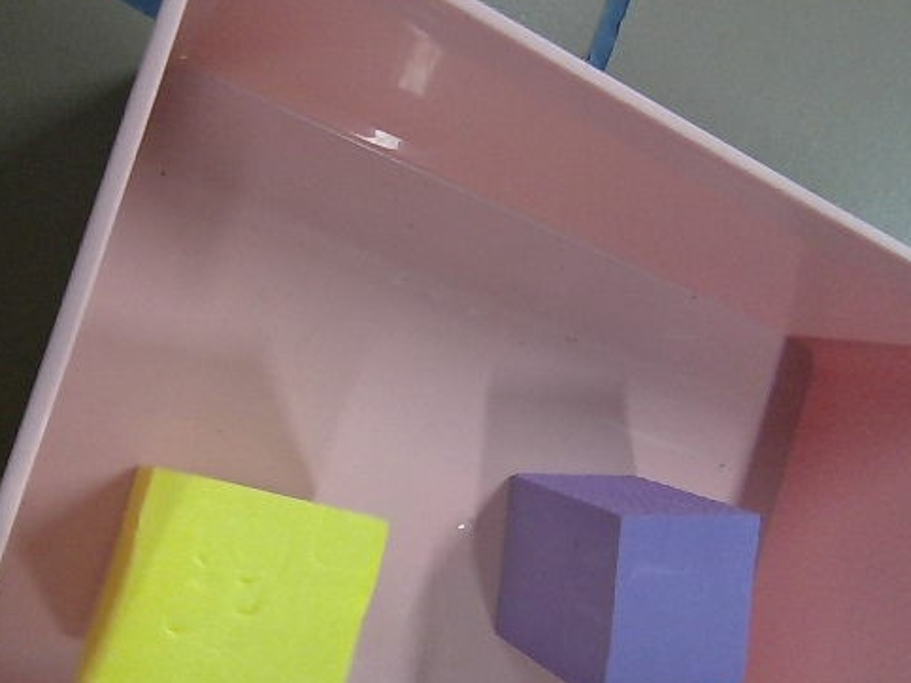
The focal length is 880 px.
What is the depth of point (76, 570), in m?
0.262
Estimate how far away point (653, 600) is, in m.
0.276
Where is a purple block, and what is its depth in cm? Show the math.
Pixel: (629, 568)
Edges: (502, 579), (750, 602)
Size in pixels = √((750 − 502)² + (602 − 579)²) = 249 px
Actual size ≈ 8.3 cm
Depth = focal length × actual size / size in pixels = 880 × 8.3 / 249 = 29.3 cm
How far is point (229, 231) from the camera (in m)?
0.274
